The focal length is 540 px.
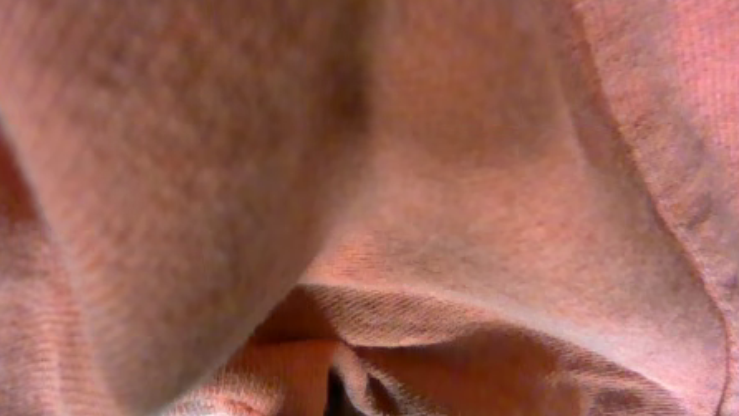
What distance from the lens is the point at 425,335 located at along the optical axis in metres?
0.09

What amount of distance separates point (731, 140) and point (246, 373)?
0.07 m

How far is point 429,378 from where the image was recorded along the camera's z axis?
0.299 feet

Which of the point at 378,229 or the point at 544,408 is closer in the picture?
the point at 378,229

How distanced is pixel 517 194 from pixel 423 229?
0.040 feet

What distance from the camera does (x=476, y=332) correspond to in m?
0.09

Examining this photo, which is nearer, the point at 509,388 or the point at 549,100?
the point at 549,100

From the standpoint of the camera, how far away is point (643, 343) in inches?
3.35

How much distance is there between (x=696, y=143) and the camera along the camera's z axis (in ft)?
0.22

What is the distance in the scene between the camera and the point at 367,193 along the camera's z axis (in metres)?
0.07

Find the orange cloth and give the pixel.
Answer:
[272,161]

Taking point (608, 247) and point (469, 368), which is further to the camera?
point (469, 368)

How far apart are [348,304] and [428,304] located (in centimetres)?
1.2

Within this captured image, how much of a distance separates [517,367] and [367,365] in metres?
0.03

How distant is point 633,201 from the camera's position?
0.07 m

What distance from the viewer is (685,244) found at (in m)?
0.08

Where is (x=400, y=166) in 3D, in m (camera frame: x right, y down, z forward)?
(0.003, -0.005, 0.064)

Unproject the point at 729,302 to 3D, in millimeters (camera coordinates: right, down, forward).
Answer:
(51, 13, 82)
